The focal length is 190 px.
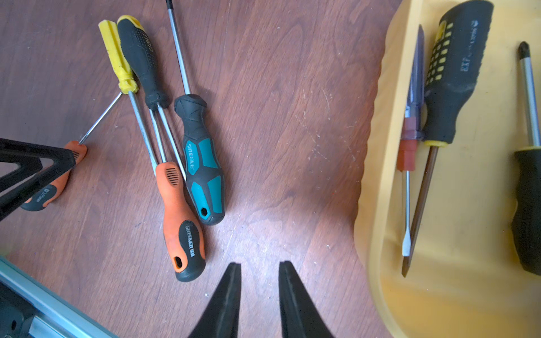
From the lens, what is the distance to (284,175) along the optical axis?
0.576 ft

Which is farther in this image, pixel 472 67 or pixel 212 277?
pixel 212 277

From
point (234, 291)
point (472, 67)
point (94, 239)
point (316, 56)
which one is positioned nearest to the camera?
point (234, 291)

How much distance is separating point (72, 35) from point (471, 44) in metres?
0.37

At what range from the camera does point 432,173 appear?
148mm

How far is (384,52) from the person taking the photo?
0.537ft

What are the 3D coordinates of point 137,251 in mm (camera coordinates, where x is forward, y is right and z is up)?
(198, -129, -83)

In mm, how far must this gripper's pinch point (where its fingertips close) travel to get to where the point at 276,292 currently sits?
100

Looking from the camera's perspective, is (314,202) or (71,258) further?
(71,258)

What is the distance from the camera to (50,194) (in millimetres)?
202

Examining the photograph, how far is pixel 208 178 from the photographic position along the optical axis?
0.515 ft

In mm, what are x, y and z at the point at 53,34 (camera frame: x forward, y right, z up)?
(214, -236, 139)

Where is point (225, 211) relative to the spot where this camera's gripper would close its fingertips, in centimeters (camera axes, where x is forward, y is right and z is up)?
(7.1, -3.3, 1.3)

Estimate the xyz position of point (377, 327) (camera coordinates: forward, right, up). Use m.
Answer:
(0.162, 0.100, -0.129)

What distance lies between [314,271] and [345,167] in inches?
3.59

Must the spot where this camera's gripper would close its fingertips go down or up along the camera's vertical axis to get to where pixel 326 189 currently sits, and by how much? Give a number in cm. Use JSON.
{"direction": "up", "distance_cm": 3.1}

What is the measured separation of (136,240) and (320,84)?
0.766ft

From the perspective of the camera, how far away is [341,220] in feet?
0.55

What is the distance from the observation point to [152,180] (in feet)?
0.64

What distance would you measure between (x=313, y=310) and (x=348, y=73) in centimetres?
17.1

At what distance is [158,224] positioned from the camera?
0.19 metres

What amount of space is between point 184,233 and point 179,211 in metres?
0.02

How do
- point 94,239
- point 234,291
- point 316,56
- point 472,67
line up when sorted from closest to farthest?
1. point 234,291
2. point 472,67
3. point 316,56
4. point 94,239

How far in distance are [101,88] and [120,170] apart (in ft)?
0.28

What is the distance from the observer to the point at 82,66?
208 mm

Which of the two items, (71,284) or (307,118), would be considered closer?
(307,118)

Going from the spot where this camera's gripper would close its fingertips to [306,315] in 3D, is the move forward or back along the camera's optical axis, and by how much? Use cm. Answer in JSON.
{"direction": "back", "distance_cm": 3.3}
